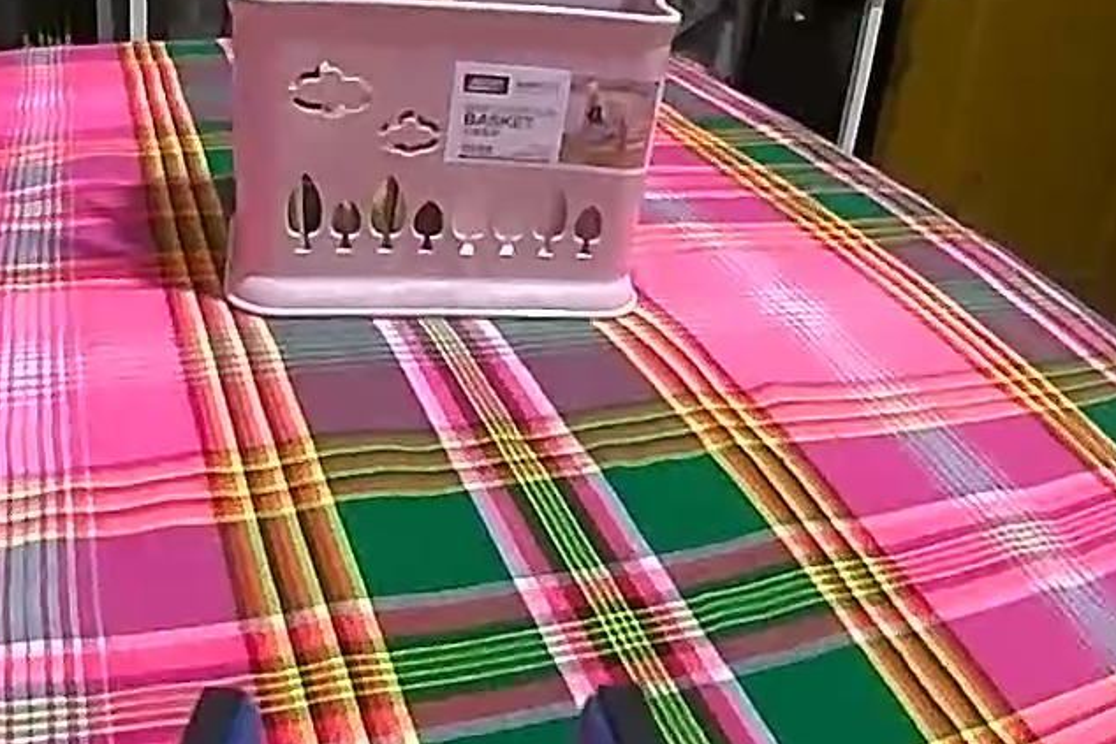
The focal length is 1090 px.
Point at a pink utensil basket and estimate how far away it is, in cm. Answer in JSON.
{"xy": [425, 152], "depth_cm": 34.4}
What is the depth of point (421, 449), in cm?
30.7
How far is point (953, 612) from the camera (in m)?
0.261
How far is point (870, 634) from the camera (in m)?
0.253
